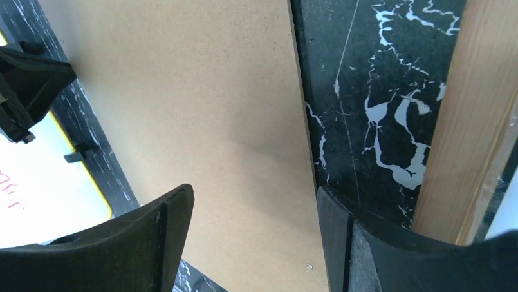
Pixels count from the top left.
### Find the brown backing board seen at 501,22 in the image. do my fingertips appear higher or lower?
lower

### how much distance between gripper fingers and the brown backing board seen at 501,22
11.6 centimetres

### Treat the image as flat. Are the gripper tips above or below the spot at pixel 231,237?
above

